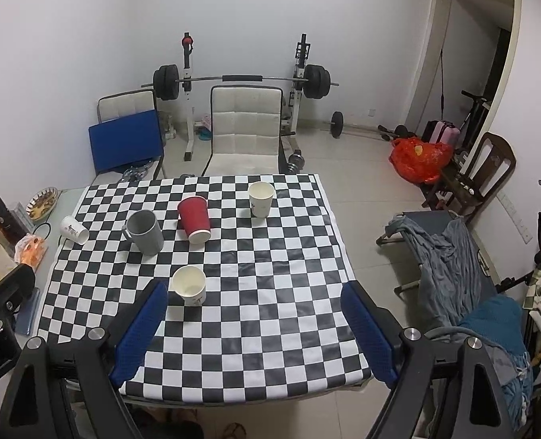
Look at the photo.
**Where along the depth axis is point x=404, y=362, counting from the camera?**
I'd estimate 6.8 cm.

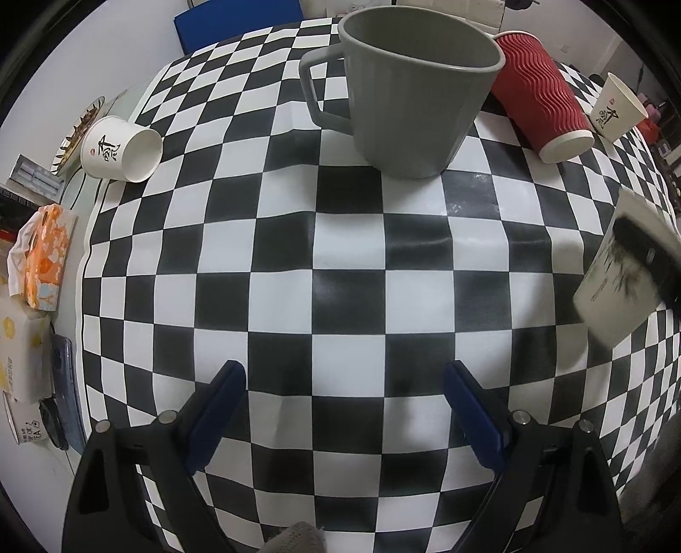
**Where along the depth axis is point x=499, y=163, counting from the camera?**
I'd estimate 16.7 cm.

